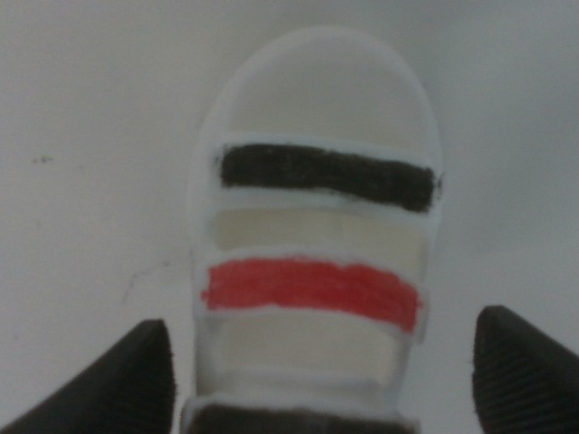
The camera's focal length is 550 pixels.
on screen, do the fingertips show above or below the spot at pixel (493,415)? above
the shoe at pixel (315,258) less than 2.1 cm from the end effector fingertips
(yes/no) no
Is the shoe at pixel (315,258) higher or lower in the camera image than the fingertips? higher
